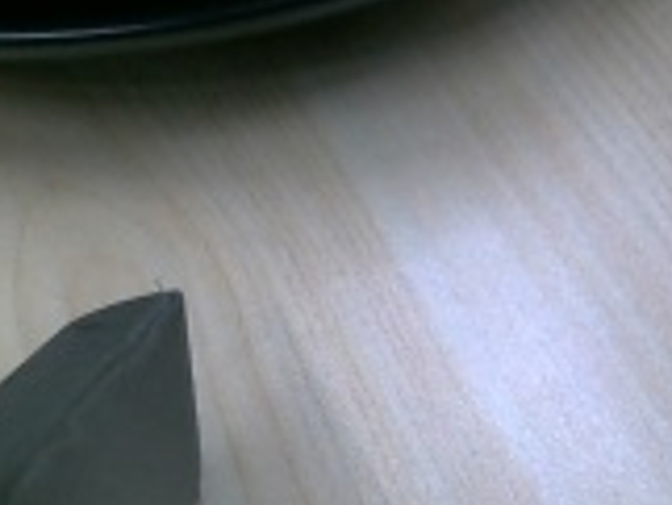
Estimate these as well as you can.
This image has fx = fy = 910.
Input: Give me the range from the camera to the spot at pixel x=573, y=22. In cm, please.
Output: 13.4 centimetres
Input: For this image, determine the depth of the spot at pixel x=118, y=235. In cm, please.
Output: 12.3 centimetres
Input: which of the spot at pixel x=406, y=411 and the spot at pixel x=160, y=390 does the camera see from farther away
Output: the spot at pixel x=406, y=411
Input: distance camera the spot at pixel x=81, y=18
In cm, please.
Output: 10.6 centimetres
